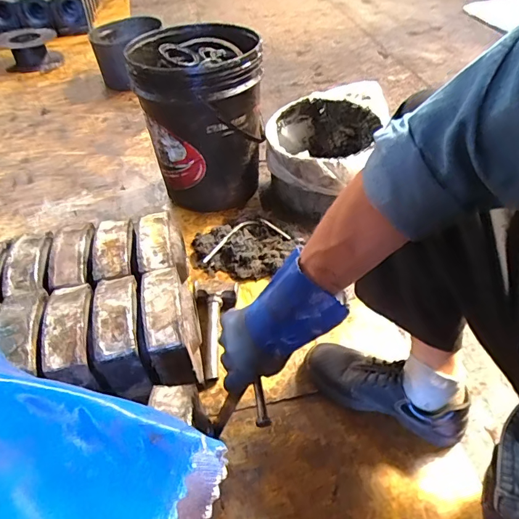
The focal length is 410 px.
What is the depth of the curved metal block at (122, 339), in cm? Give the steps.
Endpoints: (107, 280), (126, 398)
Real span ≈ 20.5 cm
Apparent span = √((126 - 107)² + (398 - 280)²) = 120 px
Distance = focal length · real span / apparent span = 410 · 20.5 / 120 = 70.0 cm
